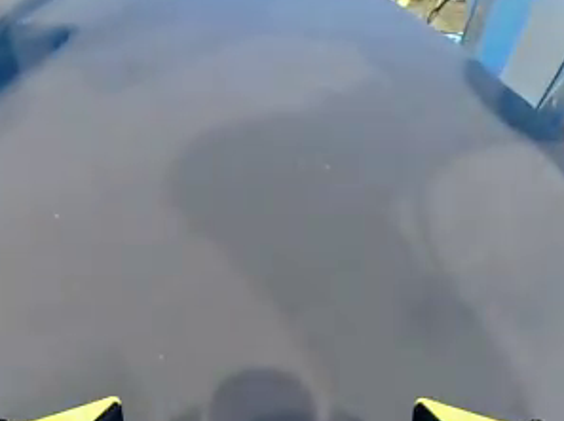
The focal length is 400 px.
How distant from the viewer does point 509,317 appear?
0.272 meters

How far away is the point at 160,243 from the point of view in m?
0.302

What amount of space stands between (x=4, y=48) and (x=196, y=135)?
0.413 meters

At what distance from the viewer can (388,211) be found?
12.61 inches

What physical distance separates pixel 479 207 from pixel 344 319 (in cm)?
16.3

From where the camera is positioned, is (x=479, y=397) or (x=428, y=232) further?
(x=428, y=232)

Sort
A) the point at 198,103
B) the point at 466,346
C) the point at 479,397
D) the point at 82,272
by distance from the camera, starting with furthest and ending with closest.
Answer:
the point at 198,103 > the point at 82,272 > the point at 466,346 > the point at 479,397

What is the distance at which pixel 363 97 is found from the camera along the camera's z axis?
1.284 ft

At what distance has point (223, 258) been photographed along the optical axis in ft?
0.972

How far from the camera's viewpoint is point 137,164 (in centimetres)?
34.4

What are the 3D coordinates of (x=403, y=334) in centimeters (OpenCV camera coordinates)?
(8.7, 8.7, 26.7)

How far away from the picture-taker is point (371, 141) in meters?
0.360

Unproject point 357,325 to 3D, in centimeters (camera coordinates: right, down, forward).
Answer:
(5.4, 8.0, 27.0)

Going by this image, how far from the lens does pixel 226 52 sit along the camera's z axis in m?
0.431

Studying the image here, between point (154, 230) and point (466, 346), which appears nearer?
point (466, 346)

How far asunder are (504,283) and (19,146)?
484 millimetres

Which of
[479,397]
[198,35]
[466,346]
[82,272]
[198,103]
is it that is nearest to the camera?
[479,397]

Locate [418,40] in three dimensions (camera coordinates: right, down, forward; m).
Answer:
(0.171, -0.217, 0.455)

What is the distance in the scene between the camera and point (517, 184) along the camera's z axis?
341 mm

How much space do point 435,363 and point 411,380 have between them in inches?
0.91

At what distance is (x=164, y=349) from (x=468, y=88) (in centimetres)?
40.8

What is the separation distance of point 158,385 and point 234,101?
10.62 inches

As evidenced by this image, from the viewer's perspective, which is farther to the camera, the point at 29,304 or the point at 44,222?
the point at 44,222
